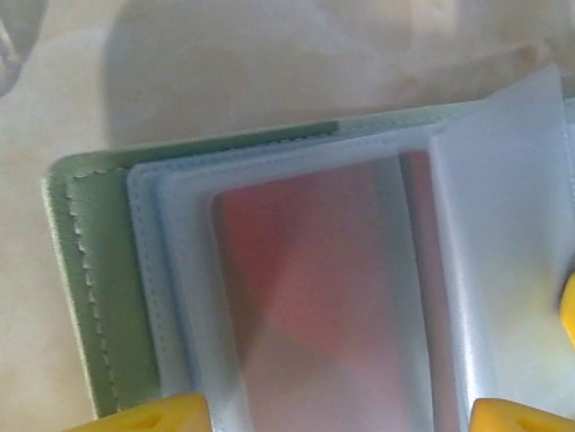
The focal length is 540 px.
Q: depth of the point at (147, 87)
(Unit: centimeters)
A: 10.1
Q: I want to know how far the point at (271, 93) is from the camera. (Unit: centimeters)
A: 11.1
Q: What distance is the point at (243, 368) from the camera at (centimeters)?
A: 10.0
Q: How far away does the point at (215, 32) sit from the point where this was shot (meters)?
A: 0.106
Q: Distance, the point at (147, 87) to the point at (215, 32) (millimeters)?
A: 17
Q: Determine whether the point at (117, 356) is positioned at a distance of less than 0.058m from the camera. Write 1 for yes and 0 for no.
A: 0
